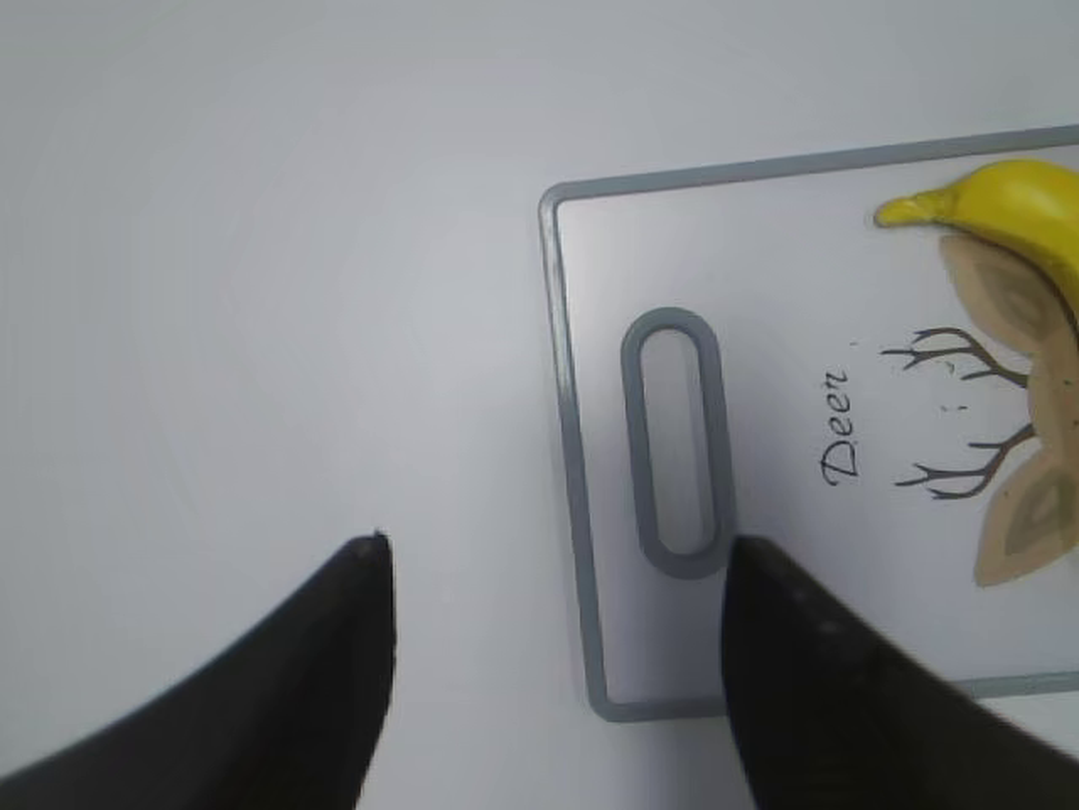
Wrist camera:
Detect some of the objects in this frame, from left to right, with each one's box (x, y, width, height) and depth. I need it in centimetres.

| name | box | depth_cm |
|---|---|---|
| white cutting board | [543, 130, 536, 589] | 33.9 |
| yellow banana | [875, 160, 204, 156] | 30.5 |

